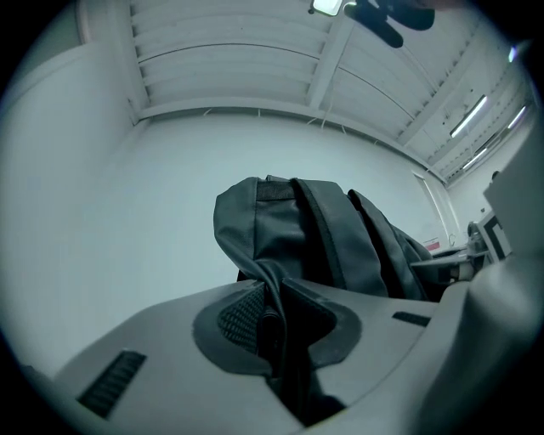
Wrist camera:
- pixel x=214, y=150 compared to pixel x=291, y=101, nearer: Pixel x=214, y=150
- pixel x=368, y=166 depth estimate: 45.8 inches
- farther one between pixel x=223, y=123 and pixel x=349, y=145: Pixel x=349, y=145
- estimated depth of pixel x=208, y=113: 42.6 inches
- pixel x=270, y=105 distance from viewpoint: 42.1 inches
